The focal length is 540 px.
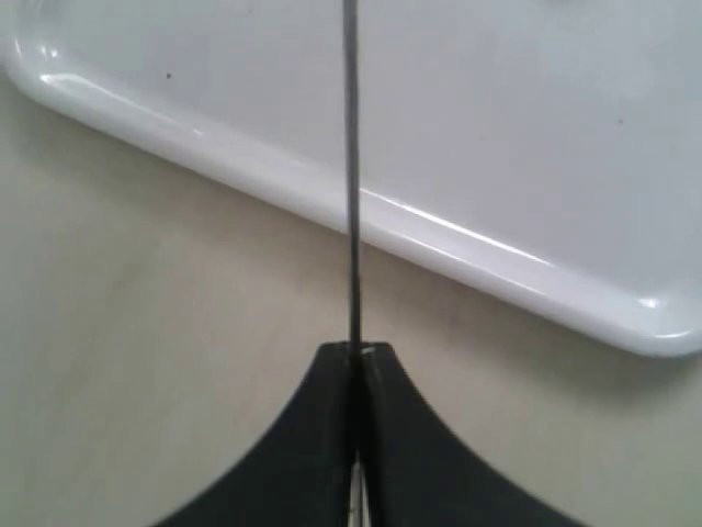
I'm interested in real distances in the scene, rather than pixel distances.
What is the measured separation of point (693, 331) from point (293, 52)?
154 millimetres

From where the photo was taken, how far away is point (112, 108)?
18.5 centimetres

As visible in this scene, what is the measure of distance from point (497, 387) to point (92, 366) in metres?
0.133

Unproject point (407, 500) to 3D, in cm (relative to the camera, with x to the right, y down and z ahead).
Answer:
(0.7, 3.0, 6.3)

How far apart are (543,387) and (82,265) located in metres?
0.157

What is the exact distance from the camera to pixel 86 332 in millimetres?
183

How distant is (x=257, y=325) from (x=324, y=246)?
0.034 m

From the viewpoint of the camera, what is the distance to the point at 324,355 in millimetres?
108

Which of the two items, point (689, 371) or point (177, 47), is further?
point (177, 47)

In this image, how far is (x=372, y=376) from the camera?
99mm

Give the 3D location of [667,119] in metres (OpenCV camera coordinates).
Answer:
(0.103, -0.039, 0.176)

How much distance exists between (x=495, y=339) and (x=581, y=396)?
0.102ft

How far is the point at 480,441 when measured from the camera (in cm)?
17.1

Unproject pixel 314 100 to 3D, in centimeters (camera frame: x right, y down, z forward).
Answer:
(-1.2, -4.7, 18.4)

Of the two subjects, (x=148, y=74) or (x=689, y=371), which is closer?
(x=689, y=371)

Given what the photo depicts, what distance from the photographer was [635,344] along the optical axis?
16.2 cm

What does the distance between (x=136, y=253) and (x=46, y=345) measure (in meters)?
0.043

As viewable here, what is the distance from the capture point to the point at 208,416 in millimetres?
177

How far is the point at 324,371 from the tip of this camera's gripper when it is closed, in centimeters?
2.2

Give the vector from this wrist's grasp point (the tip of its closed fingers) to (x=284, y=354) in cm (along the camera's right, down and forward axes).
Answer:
(-2.3, 0.6, 5.8)

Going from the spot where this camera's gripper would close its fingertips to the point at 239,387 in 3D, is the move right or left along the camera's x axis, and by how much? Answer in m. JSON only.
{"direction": "left", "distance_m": 0.038}

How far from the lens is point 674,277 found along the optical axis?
0.171 m

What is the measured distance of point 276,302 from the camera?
17.9cm

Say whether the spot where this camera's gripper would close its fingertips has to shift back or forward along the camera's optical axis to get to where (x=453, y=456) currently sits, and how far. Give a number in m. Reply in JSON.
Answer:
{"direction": "back", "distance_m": 0.046}
